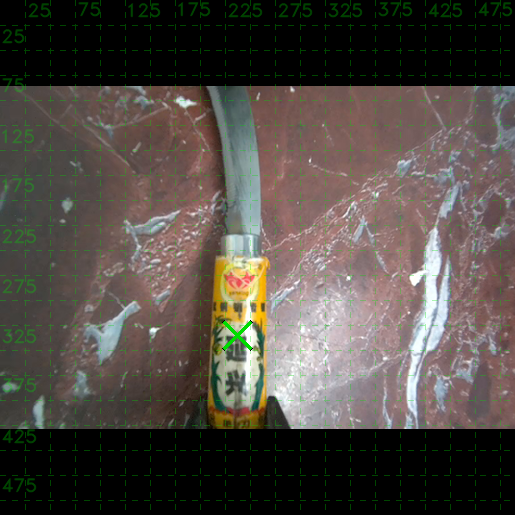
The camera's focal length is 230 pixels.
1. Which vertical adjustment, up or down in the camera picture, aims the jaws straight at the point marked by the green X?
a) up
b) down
a)
